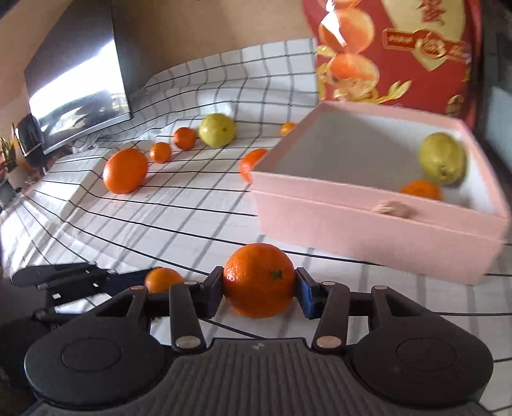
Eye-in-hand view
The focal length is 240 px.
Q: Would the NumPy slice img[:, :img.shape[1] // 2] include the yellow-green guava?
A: no
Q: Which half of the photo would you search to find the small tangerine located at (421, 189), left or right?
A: right
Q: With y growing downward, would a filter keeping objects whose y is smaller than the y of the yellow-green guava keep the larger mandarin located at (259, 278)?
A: no
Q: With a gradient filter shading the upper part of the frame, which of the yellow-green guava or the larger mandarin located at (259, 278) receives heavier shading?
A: the yellow-green guava
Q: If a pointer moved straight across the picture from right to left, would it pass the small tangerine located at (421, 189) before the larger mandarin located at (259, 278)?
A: yes
